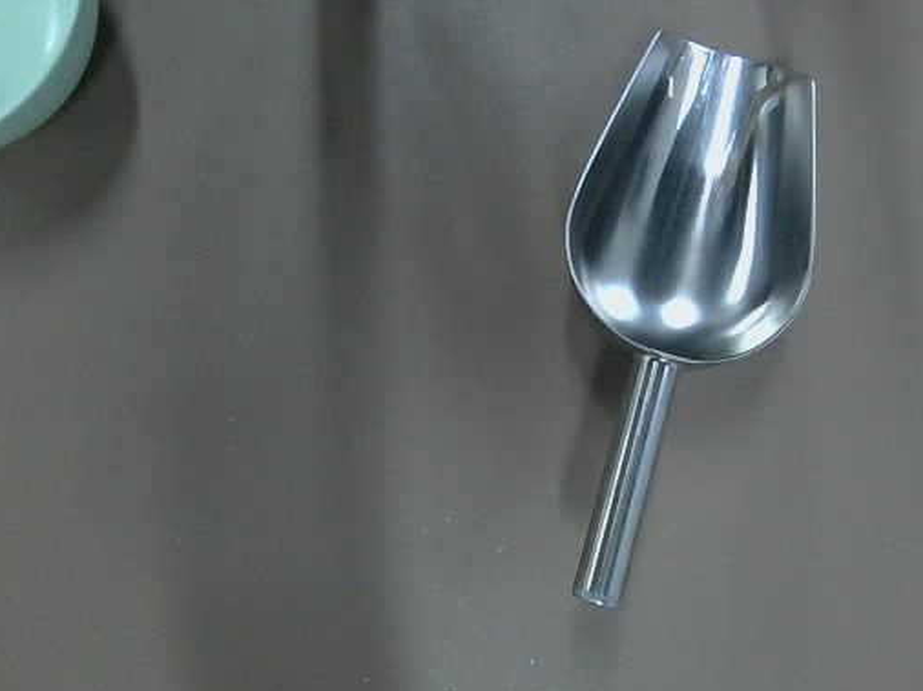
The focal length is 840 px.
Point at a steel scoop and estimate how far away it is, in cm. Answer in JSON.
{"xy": [692, 248], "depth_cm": 34.7}
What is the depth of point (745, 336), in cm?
32.8
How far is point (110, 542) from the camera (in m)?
0.356
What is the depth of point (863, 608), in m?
0.368
